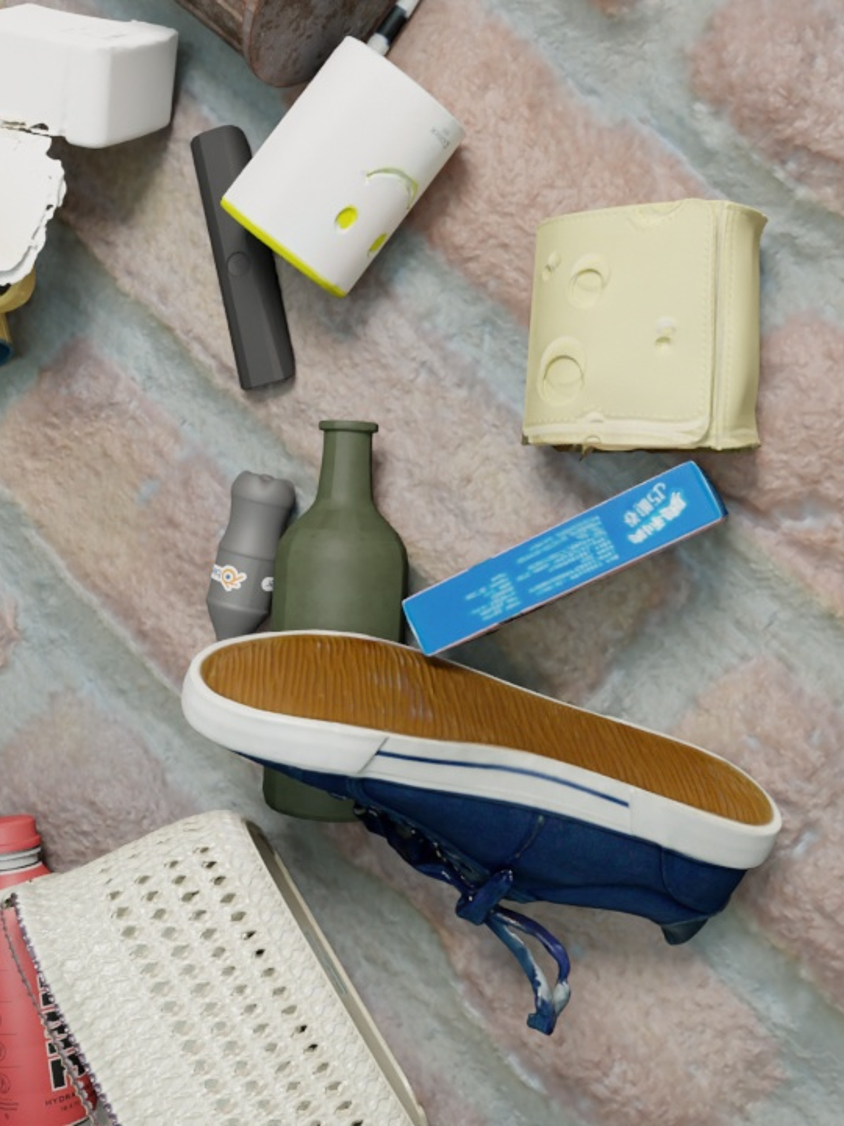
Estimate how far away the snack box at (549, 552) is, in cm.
70.8
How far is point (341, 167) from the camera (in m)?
0.705
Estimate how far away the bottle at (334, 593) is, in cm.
75.8
